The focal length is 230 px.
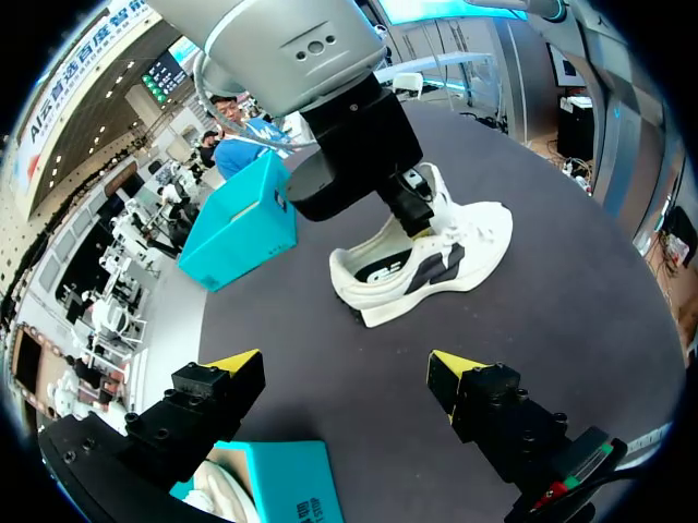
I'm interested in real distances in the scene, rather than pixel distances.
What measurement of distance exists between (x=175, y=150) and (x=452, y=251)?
7.91 metres

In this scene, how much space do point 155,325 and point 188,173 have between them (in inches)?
173.22

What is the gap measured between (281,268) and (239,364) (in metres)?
0.43

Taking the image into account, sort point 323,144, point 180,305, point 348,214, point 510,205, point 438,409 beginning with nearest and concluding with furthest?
point 323,144
point 438,409
point 510,205
point 348,214
point 180,305

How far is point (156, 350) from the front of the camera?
2207mm

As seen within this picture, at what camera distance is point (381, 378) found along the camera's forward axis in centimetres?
28.3

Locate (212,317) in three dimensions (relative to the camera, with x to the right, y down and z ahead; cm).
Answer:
(-35.1, 13.2, 51.9)

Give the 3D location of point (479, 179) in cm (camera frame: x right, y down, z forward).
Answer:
(28.2, -18.8, 40.8)

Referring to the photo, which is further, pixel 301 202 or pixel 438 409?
pixel 438 409

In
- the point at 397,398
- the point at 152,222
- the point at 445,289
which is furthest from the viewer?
the point at 152,222

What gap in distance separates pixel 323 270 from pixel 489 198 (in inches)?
13.99

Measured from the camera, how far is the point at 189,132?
483.2 cm

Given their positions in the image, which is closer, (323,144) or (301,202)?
(323,144)

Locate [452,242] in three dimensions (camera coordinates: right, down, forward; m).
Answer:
(0.130, -0.031, 0.264)

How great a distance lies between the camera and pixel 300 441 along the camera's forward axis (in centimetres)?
25.6

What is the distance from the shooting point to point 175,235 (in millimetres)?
1237

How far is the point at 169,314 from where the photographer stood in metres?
2.48

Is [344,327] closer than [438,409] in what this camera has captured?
No

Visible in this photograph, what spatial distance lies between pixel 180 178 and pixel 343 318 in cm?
691.3

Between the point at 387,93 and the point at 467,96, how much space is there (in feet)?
11.09

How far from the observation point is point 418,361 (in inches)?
10.89

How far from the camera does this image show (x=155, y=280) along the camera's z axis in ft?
11.41

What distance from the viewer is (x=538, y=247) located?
0.902ft
